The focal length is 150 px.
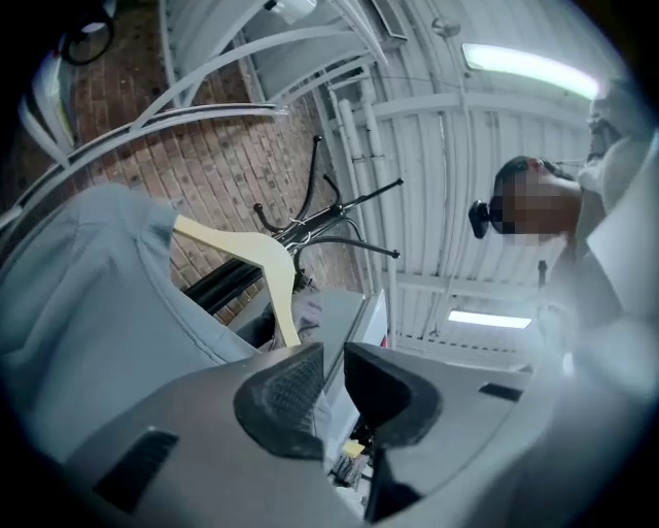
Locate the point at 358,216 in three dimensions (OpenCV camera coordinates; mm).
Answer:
(262, -476, 1448)

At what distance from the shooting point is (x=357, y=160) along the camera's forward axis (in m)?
1.138

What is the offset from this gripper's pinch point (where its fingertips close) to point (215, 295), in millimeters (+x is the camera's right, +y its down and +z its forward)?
(-189, -6, 98)

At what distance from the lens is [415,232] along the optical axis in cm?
170.5

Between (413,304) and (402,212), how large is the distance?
5.224 ft

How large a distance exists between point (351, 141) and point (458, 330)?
325.7 cm

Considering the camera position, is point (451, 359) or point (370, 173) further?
point (451, 359)

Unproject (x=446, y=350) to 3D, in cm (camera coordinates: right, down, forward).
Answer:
(238.4, 176.6, 256.3)

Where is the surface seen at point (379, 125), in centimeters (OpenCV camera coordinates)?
(46.5, -136.4, 117.4)

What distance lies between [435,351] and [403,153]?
3554 mm

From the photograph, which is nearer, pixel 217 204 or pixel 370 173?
pixel 217 204

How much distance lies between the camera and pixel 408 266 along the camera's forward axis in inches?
80.27

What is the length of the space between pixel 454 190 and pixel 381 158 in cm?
84.2

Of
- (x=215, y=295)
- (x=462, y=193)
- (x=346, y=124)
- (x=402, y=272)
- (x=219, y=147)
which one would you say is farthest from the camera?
(x=402, y=272)

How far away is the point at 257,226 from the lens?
771 millimetres

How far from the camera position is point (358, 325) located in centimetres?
45.1

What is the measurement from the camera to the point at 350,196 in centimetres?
149.2

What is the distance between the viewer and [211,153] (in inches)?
19.65

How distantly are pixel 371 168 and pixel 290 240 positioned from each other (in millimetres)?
1295

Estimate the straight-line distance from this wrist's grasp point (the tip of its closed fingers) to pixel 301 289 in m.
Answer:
0.256

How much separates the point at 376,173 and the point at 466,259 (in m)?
1.491

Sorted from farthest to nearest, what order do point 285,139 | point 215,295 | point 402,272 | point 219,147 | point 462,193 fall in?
point 402,272 → point 462,193 → point 285,139 → point 219,147 → point 215,295

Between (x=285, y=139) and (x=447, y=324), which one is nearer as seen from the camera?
(x=285, y=139)

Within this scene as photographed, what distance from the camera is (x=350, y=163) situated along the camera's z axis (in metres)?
1.168

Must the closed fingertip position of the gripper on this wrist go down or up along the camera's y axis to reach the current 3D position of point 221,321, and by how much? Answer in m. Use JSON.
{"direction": "down", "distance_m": 0.212}

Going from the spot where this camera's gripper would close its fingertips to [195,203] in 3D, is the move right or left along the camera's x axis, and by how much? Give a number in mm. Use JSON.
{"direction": "left", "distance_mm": 572}

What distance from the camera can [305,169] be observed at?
1013 millimetres
